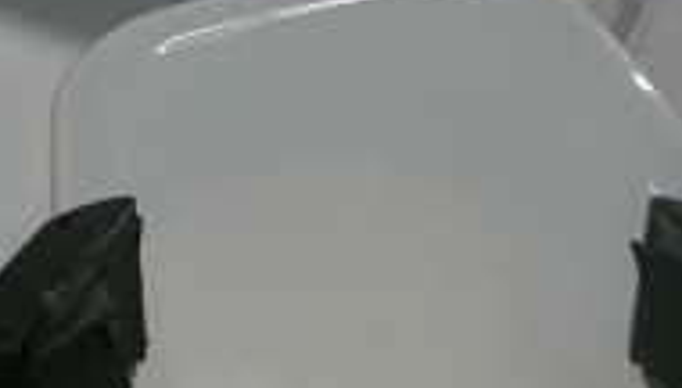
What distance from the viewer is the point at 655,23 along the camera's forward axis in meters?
0.260

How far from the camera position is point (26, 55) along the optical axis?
0.885ft

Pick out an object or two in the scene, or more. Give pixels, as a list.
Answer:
- white lidded container (371,246)

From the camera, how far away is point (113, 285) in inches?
3.46

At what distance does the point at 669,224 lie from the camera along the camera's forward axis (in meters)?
0.093

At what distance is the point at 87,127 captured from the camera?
0.561ft

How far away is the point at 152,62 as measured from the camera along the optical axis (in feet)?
0.581
